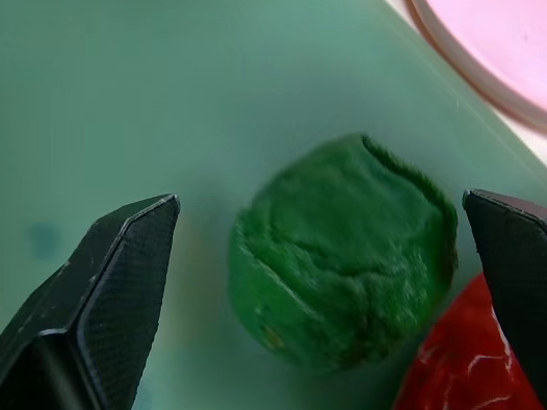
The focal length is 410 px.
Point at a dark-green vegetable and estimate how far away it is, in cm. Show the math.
Location: (341, 245)
Edges: (267, 183), (418, 334)
Size in the image = √((418 − 267)² + (334 − 183)²) = 214 px
Actual size ≈ 5.1 cm
Distance from the camera = focal length × actual size / size in the image = 410 × 5.1 / 214 = 9.8 cm
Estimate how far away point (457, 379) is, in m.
0.099
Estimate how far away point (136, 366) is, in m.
0.073
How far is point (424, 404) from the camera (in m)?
0.100
